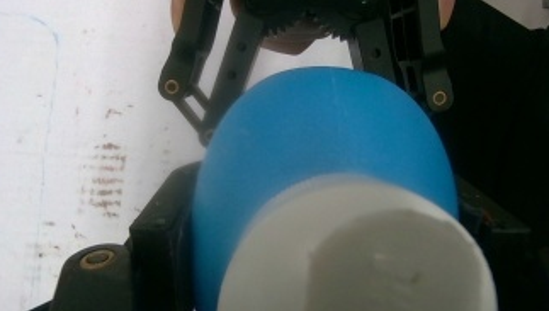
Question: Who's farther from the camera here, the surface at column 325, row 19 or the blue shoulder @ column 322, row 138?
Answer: The more distant is the surface at column 325, row 19.

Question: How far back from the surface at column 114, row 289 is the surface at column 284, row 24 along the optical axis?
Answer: Around 7.8 centimetres, I think.

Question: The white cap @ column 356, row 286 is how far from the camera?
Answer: Approximately 5.1 centimetres.

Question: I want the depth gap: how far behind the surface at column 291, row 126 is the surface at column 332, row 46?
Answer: by 30.9 centimetres

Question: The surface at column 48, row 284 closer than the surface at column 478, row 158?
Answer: yes

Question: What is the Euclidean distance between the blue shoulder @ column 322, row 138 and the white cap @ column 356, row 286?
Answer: My estimate is 2.6 centimetres.

